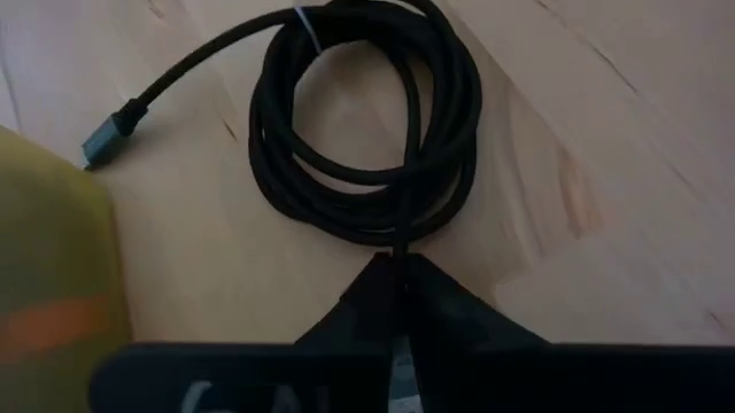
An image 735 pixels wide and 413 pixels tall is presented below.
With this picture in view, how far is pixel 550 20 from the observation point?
5.24 inches

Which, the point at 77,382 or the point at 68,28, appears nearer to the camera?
the point at 77,382

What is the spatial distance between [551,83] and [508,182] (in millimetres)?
39

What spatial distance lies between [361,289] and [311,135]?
7.7 cm

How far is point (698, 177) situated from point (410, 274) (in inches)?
3.76

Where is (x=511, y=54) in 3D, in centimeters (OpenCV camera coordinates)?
(5.1, -5.6, 13.3)

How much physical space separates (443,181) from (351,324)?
0.223 feet

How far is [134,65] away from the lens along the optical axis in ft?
0.546

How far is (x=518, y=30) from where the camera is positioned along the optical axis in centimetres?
13.5

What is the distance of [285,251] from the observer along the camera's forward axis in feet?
0.428

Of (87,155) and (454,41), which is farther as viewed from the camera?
(87,155)

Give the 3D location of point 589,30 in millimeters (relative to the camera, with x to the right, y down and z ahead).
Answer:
(77, -63, 129)

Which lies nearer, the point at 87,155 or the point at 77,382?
the point at 77,382

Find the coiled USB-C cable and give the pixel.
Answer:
(366, 115)

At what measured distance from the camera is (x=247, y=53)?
0.155 m

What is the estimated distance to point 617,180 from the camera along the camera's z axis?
0.116 meters

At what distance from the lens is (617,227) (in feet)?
0.370

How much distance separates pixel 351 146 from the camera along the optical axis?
5.33 inches
